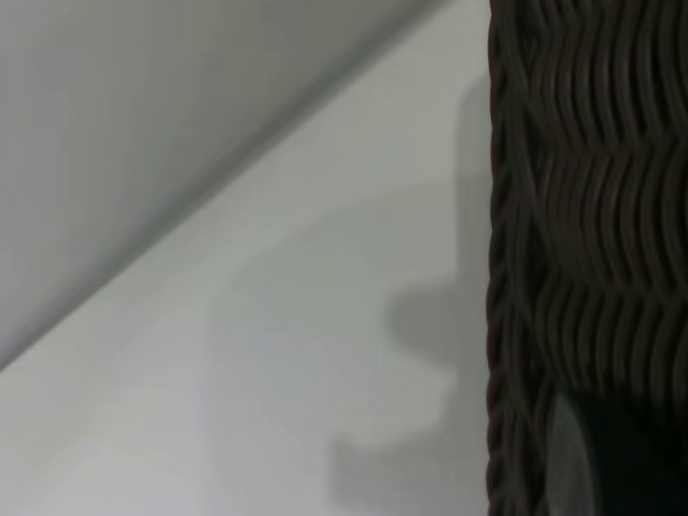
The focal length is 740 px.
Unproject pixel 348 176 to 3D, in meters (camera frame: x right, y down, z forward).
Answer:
(0.002, -0.037, 0.340)

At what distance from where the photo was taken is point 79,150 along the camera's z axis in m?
0.316

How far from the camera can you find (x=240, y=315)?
13.45 inches

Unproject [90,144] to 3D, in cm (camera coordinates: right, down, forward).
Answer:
(-10.7, -4.8, 31.6)

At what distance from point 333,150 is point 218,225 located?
0.214ft

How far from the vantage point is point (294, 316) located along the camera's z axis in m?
0.335

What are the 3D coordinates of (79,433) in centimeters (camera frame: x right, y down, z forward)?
(-12.5, 8.3, 35.2)

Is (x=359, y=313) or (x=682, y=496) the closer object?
(x=682, y=496)

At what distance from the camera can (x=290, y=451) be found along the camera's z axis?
12.82 inches

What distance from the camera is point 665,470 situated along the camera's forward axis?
3.93 inches

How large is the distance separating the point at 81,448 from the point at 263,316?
0.107 meters

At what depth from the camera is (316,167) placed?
0.344 meters

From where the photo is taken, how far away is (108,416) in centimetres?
35.0

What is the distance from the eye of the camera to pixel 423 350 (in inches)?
12.55

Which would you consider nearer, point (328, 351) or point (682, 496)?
point (682, 496)

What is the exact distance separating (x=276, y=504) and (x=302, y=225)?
12.5 centimetres

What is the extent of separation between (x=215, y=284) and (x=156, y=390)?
0.185ft

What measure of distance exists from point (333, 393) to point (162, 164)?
0.133 metres

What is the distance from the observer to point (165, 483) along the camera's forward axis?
33.7 cm

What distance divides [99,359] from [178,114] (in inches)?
4.84
